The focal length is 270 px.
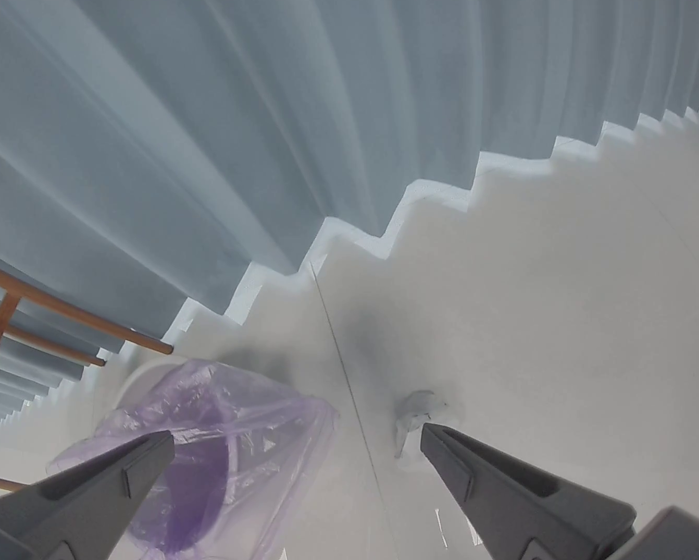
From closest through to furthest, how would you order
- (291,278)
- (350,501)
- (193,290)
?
(350,501) < (193,290) < (291,278)

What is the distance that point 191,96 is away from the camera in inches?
9.91

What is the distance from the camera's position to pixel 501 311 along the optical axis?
42.1cm

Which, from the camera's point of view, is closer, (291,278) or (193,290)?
(193,290)

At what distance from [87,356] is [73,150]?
68.1cm

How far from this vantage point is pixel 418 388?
1.331ft

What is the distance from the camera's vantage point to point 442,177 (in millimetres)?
547

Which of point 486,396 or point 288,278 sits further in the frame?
point 288,278

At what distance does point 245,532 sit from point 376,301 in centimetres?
40.7

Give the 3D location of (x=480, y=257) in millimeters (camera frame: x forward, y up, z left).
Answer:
(475, 42, -238)

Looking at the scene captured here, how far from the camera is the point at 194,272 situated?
0.433 m

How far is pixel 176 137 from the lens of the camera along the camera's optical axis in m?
0.269

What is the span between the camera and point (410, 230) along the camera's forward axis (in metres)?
0.556

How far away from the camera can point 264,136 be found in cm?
37.9

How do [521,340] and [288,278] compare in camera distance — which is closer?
[521,340]

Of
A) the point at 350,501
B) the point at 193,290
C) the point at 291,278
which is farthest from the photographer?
the point at 291,278

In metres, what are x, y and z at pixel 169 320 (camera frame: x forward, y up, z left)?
(0.550, -0.093, 0.432)

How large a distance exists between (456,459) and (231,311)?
580 millimetres

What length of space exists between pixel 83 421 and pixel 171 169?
832mm

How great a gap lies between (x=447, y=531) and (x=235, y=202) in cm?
56.7

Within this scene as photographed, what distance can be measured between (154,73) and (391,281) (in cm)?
47.5

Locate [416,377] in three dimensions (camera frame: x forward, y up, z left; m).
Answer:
(0.416, -0.153, -0.111)

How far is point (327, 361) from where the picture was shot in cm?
46.8
